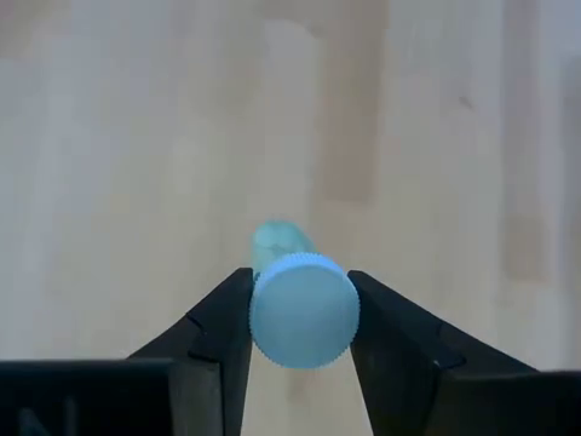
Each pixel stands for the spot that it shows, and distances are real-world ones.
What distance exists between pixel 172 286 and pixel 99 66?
0.16 metres

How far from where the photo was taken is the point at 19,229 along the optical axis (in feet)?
0.80

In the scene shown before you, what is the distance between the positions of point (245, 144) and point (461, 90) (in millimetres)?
167

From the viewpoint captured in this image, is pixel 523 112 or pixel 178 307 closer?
pixel 178 307

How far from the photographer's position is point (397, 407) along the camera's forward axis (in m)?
0.07

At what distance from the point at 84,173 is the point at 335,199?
0.564ft

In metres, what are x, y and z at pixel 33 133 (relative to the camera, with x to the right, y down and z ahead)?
(-0.174, -0.057, 0.254)

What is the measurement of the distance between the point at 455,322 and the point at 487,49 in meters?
0.21

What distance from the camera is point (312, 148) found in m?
0.28

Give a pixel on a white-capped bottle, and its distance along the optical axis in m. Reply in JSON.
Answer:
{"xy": [300, 310], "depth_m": 0.089}

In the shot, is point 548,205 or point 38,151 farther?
point 548,205

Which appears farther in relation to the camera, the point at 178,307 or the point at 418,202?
the point at 418,202

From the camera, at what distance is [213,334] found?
0.221ft

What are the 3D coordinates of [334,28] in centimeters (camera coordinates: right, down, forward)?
(3.2, -14.0, 29.2)

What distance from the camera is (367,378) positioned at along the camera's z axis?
8.8cm

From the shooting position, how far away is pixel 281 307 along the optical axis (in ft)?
0.29

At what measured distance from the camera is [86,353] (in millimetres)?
241

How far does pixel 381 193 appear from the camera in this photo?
280 mm
